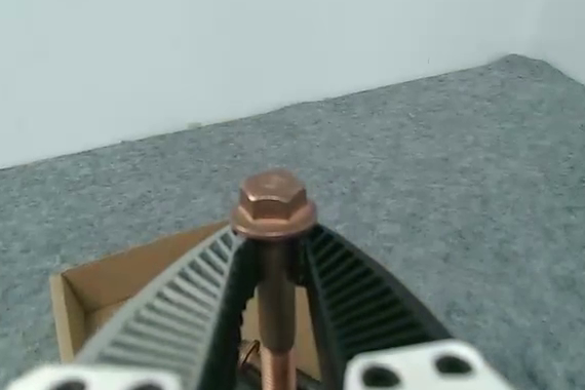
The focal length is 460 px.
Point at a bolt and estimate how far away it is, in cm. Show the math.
Position in the image: (274, 203)
Edge pixels: (237, 204), (314, 204)
Size in pixels = 314 − 237 = 77 px
Real size ≈ 1.8 cm
Depth = focal length × real size / size in pixels = 460 × 1.8 / 77 = 10.8 cm
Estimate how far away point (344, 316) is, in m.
0.083
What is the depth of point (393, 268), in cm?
31.2
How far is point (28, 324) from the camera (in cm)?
26.0
